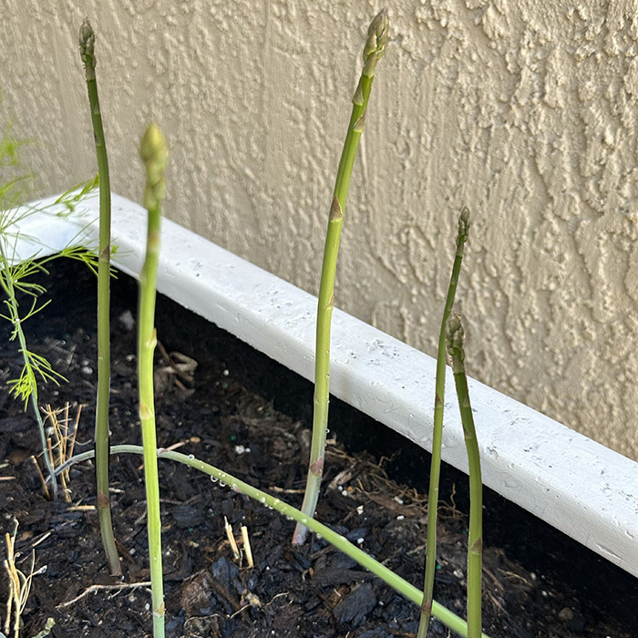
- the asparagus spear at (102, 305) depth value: 48.8 centimetres
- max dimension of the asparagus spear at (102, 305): 24.0 centimetres
